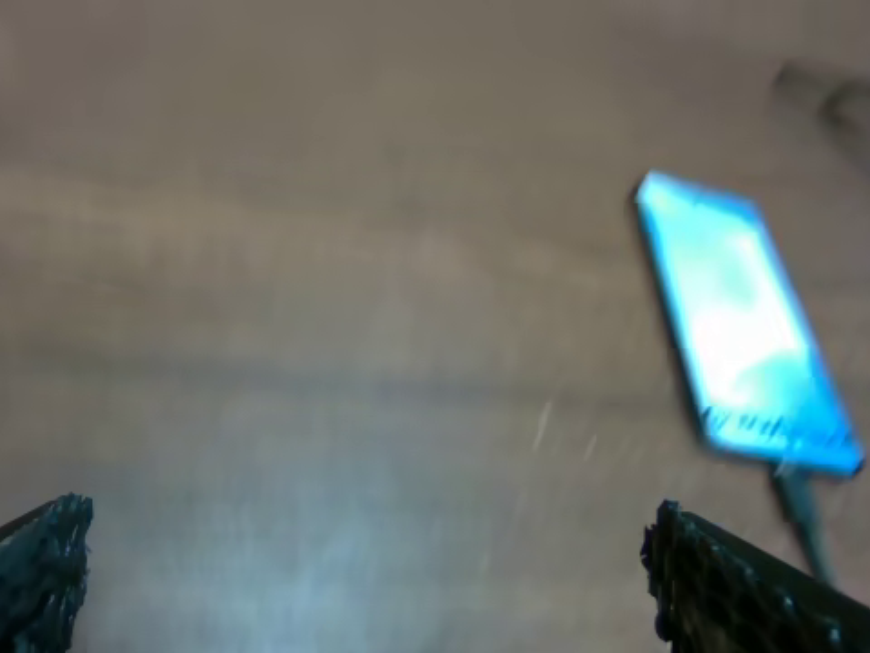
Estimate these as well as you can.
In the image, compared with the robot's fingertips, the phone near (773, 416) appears higher.
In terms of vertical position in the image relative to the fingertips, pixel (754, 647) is further down.
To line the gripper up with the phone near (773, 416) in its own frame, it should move 16.3 cm right and 6.6 cm down.
